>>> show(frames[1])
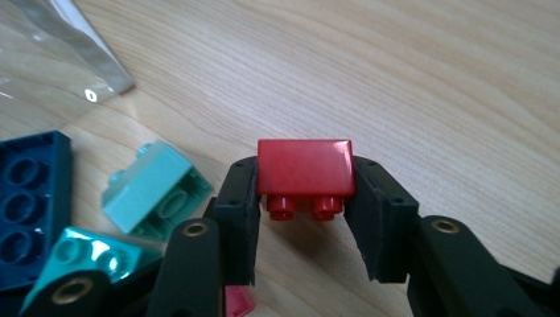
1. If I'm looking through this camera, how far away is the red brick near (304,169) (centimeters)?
around 8.7 cm
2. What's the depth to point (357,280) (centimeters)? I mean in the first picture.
around 11.4 cm
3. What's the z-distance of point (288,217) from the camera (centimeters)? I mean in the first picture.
around 8.8 cm
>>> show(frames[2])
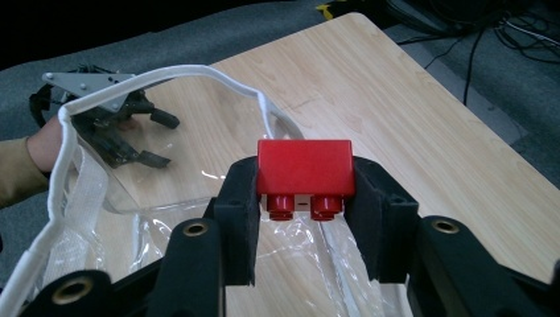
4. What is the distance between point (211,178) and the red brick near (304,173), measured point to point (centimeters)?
around 32.9 cm
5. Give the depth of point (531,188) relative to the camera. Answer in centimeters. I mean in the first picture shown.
around 12.5 cm
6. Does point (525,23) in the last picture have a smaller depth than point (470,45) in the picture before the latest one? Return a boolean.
false
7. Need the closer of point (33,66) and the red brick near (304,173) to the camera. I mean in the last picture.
the red brick near (304,173)
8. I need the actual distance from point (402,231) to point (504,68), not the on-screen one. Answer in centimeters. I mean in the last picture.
around 174.8 cm
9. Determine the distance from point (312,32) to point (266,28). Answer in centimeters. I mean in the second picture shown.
around 105.0 cm
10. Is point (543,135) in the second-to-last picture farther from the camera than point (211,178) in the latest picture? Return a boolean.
false
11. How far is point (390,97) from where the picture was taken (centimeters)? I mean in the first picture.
around 14.4 cm
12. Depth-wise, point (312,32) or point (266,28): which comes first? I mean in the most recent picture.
point (312,32)
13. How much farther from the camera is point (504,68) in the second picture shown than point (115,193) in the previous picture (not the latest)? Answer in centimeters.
128.3 cm
